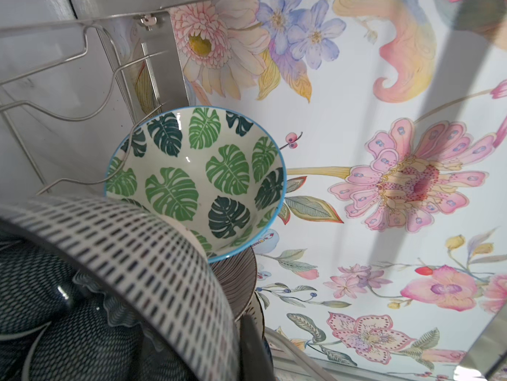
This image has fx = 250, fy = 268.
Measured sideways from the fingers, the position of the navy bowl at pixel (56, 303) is three inches left.
